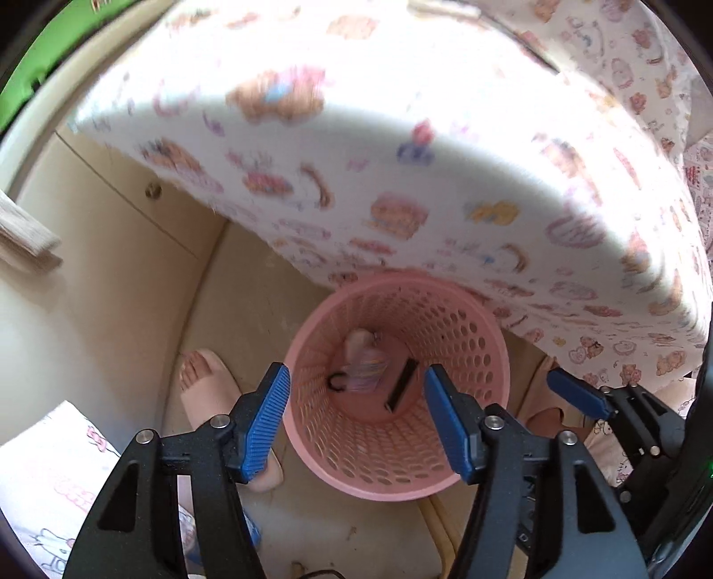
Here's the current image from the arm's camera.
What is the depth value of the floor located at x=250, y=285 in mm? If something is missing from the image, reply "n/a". 468 mm
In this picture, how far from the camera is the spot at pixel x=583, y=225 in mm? 67 mm
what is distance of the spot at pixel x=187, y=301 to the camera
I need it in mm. 428 mm
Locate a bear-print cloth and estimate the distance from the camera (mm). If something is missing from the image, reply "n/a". x=401, y=147, 66 mm
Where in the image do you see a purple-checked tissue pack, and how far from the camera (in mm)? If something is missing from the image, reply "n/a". n/a
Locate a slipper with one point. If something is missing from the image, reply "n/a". x=210, y=388
